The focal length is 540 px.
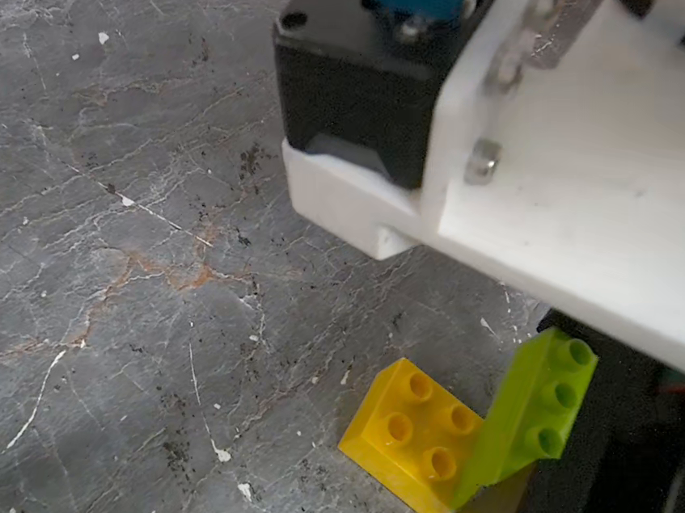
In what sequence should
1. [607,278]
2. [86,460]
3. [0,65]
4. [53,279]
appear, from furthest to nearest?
[0,65] → [53,279] → [86,460] → [607,278]

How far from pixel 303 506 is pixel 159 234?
0.10m

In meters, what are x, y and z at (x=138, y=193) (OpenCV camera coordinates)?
(-0.079, -0.023, 0.199)

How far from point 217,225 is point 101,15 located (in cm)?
10.9

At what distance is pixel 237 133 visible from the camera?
23.1cm

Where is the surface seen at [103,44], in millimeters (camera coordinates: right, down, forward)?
(-104, -86, 224)

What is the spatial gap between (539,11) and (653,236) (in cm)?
4.4

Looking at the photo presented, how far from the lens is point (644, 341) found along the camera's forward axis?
9.8cm

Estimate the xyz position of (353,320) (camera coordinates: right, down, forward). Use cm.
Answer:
(0.2, 2.3, 21.2)

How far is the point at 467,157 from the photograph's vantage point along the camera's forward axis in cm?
10.4

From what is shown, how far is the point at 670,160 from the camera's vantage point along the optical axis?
0.360 ft

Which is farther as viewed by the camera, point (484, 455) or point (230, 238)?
point (230, 238)

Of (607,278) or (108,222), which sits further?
(108,222)

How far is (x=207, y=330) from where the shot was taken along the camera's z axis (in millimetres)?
186

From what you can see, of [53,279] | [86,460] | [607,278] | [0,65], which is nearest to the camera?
[607,278]

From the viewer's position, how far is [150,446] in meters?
0.16

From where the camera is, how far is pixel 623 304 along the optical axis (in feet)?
0.32

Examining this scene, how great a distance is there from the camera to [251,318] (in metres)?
0.20

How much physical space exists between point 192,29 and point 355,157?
0.588ft

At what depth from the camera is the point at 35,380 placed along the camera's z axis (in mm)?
153

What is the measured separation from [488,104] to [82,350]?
13.5 cm

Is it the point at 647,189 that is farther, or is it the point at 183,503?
the point at 183,503

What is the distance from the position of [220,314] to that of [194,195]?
4.8cm
